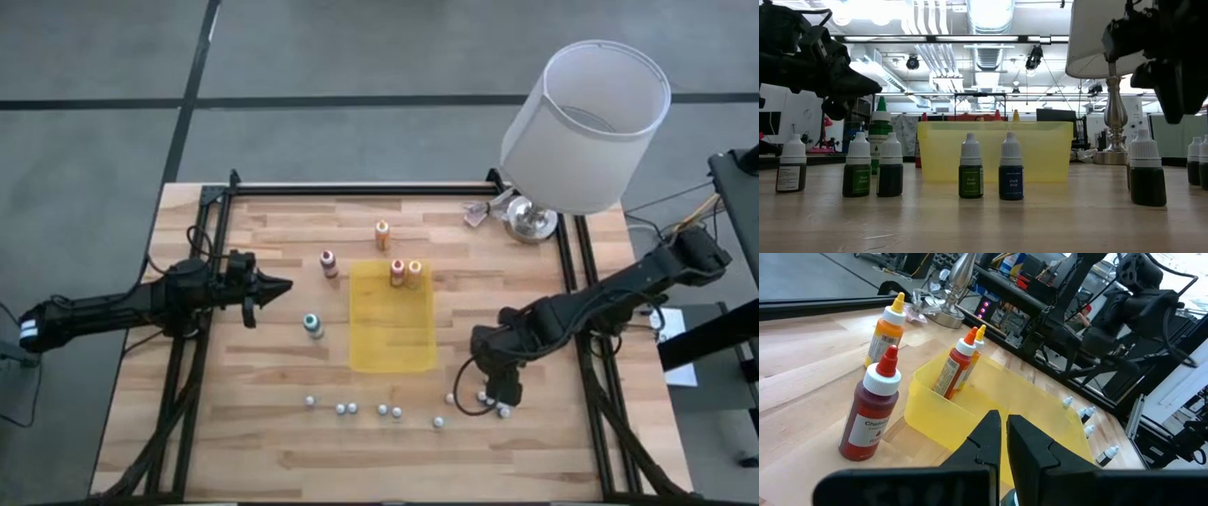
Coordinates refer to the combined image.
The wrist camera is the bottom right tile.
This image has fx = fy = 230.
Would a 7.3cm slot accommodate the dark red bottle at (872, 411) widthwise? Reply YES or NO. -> YES
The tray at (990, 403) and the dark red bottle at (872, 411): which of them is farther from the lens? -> The tray, it's more distant.
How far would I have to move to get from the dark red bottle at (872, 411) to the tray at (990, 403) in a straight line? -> Estimated: 27cm.
